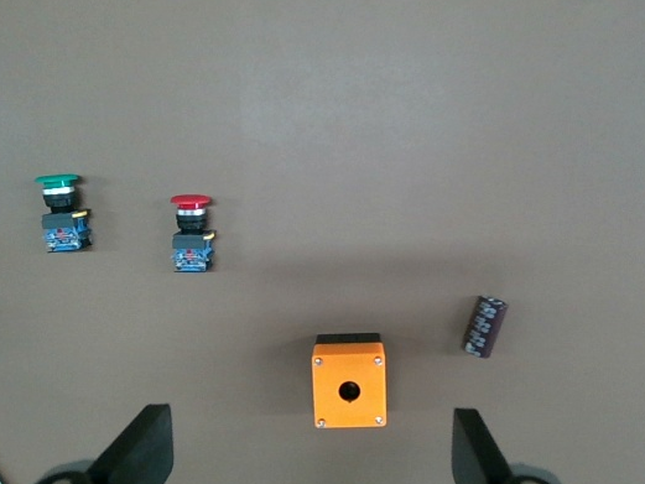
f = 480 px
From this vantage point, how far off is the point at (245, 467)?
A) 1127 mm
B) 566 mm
B

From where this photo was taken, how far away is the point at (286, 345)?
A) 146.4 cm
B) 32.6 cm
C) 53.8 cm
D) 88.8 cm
C

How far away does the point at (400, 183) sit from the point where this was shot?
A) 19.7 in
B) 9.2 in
A

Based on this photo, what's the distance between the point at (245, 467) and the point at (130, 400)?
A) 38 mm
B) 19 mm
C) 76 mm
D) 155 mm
D

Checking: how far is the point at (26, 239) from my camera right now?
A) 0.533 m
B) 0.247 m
A

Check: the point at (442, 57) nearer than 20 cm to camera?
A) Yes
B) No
B

